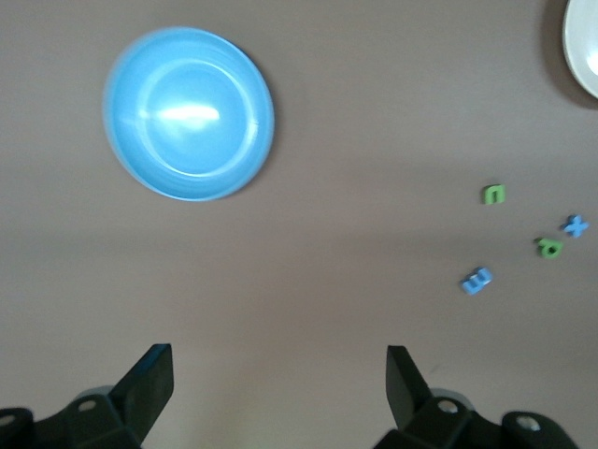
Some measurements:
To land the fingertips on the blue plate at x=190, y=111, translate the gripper 130 mm to the left, 182 mm up and 302 mm forward.
